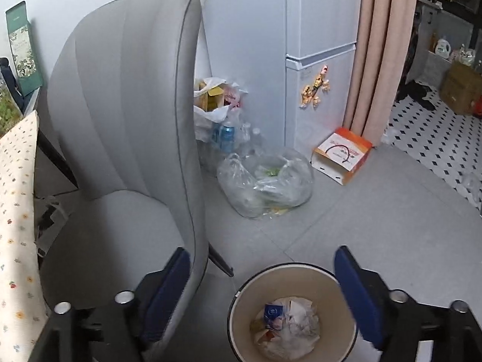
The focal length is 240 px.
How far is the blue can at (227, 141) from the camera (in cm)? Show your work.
Physical span ≈ 10.7 cm
Endpoints: (227, 153), (228, 126)
Span in pixels = √((228 - 227)² + (153 - 126)²) = 27 px
Depth = focal length · physical span / span in pixels = 240 · 10.7 / 27 = 95.1 cm
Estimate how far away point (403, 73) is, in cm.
136.7
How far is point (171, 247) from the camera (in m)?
0.447
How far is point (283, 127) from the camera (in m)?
0.927
